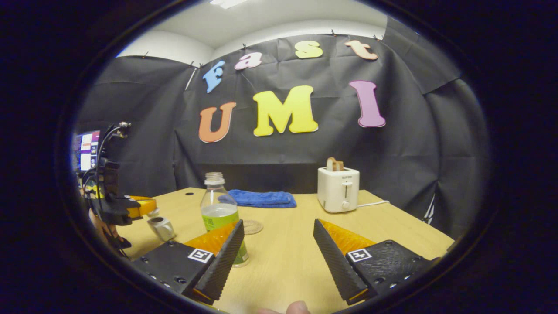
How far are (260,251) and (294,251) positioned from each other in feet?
0.249

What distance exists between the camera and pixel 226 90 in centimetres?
90.4

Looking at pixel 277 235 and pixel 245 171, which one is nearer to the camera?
pixel 277 235

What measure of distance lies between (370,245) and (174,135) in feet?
4.825

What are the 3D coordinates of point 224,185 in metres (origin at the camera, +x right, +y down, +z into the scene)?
(-0.358, 0.182, 0.834)

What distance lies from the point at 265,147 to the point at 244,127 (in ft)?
0.662

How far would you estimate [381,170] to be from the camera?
0.547 metres

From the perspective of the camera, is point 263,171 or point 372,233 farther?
point 263,171

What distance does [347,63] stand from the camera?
60.3cm

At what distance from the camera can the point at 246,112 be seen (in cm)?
81.3

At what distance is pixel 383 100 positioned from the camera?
0.518 m

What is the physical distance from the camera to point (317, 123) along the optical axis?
2.189 ft

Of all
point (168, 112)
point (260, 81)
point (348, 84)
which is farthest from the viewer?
point (168, 112)

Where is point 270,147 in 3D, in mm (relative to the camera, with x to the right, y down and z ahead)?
(-56, -82, 745)

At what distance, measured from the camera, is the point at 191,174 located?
3.110ft

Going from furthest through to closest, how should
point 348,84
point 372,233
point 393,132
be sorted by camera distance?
point 348,84 → point 393,132 → point 372,233

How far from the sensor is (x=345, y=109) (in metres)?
0.601

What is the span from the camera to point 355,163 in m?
0.604

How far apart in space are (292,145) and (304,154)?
0.273 feet

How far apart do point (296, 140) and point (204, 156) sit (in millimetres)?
663

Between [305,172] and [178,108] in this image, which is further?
[178,108]

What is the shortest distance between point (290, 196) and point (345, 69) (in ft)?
2.944

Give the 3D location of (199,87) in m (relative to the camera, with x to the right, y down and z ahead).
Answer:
(-0.785, -0.803, 1.015)
